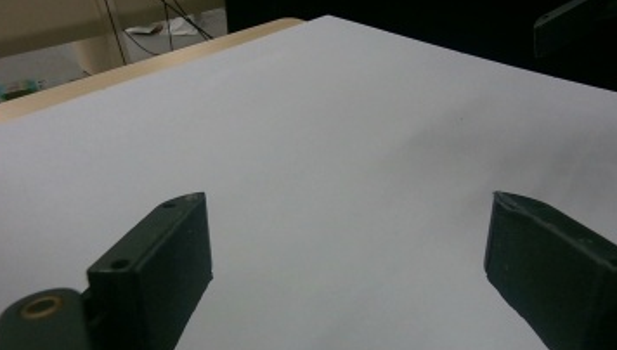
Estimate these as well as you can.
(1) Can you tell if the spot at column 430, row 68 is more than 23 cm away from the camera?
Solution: yes
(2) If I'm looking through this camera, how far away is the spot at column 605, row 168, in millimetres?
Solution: 330 mm.
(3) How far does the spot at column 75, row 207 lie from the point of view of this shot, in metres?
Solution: I'd say 0.286 m.
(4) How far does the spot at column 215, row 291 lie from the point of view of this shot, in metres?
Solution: It's roughly 0.230 m from the lens.
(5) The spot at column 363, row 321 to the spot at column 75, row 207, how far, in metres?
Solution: Approximately 0.227 m.
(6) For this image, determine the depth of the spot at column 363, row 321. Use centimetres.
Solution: Around 21.6 cm.
